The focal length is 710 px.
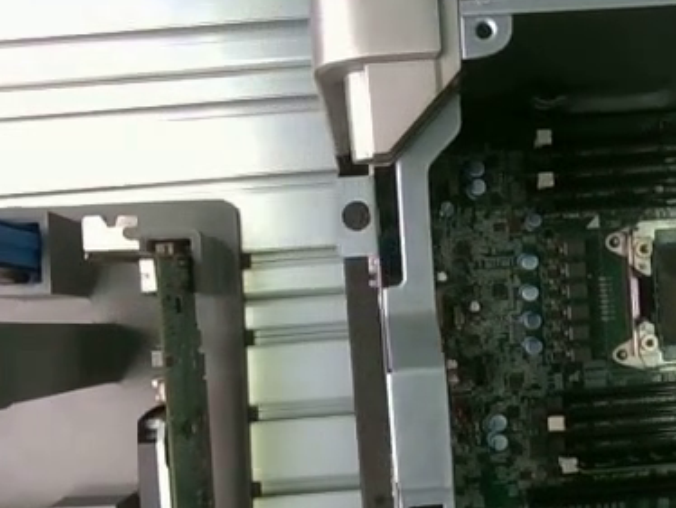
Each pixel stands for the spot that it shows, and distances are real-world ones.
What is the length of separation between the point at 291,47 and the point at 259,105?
0.034m

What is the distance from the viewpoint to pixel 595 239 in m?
0.346

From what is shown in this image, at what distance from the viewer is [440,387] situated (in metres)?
0.198

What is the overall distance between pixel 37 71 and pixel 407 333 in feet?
0.916

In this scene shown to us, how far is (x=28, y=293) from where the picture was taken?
1.113 ft

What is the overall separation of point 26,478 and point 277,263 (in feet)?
0.557

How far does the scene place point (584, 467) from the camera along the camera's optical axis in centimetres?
31.4

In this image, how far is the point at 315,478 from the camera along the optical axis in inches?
14.29

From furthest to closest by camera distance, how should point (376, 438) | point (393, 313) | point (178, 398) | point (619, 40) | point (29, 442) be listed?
point (29, 442) → point (376, 438) → point (178, 398) → point (619, 40) → point (393, 313)

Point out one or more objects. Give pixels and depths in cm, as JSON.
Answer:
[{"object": "gpu", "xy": [183, 434], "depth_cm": 30.3}]

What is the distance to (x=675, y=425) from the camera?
0.334 meters

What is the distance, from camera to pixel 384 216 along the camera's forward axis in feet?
0.725

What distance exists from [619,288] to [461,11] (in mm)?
190

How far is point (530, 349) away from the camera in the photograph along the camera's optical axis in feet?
1.104

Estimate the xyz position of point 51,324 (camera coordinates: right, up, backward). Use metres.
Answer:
(-0.113, -0.029, -0.290)

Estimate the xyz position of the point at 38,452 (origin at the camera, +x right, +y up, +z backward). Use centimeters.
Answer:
(-15.3, -10.2, -36.8)

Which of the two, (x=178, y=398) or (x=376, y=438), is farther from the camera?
(x=376, y=438)

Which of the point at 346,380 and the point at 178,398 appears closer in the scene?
the point at 178,398
